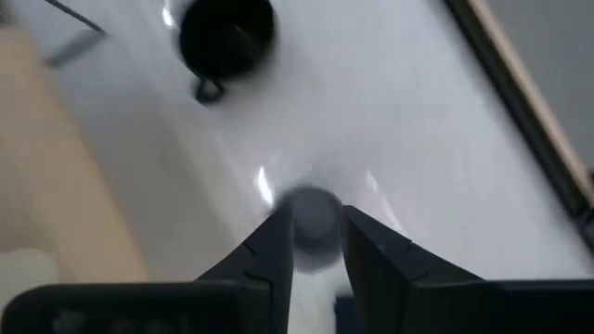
- In which lateral direction, left or right, does the black mug sit relative to the gripper?
- Left.
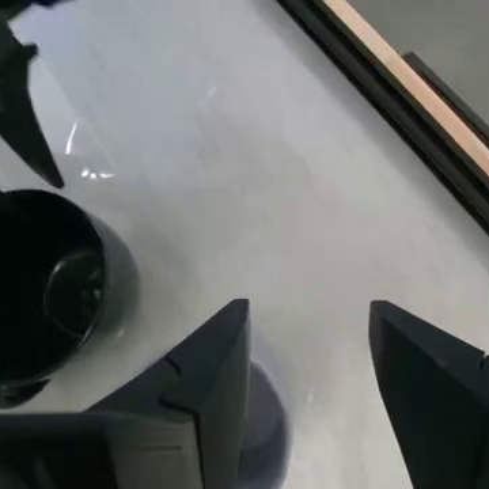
- In which lateral direction, left or right, does the black mug sit relative to the gripper?
- Left.
